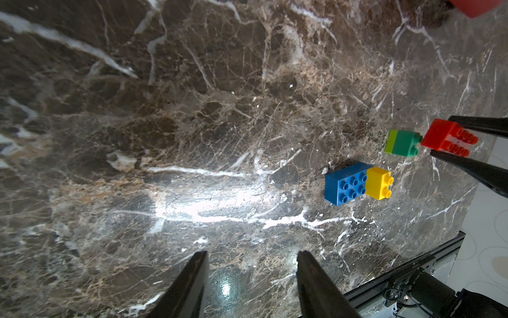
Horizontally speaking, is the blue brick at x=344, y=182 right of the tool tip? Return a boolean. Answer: true
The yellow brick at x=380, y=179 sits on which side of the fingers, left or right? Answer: right
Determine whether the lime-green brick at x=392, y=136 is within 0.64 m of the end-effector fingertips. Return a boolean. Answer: true
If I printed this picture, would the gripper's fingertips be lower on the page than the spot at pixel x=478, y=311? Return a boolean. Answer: false
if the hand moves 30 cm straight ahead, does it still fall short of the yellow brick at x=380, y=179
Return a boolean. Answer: false
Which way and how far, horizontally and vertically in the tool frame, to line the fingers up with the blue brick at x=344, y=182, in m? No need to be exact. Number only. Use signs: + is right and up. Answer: [0.11, -0.03]
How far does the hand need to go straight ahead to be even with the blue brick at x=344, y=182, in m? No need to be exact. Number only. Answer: 0.11
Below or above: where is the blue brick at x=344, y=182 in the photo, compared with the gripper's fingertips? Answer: above
